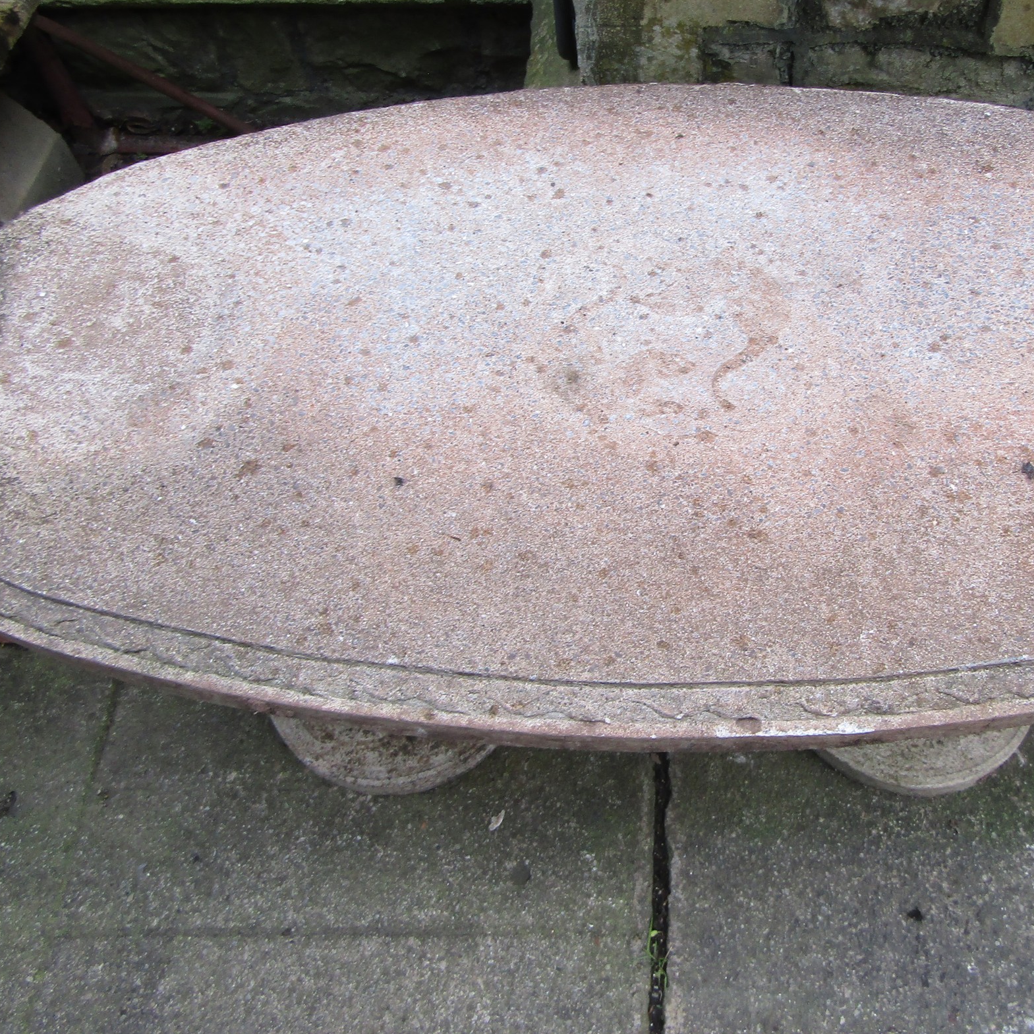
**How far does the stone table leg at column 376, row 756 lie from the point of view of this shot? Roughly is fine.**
approx. 116 centimeters

